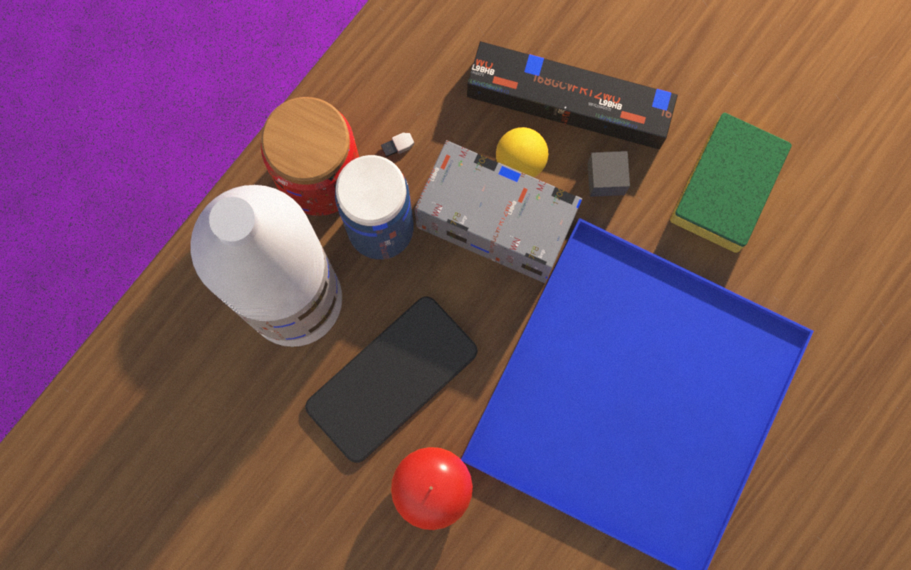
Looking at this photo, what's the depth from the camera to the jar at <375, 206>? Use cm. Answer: 95.0 centimeters
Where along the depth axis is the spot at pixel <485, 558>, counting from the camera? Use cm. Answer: 104.1 centimeters
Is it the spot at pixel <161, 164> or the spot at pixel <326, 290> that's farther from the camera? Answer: the spot at pixel <161, 164>
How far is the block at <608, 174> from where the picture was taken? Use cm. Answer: 107.0 centimeters
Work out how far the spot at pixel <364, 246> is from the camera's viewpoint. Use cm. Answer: 103.6 centimeters
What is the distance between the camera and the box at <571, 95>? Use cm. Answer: 107.8 centimeters
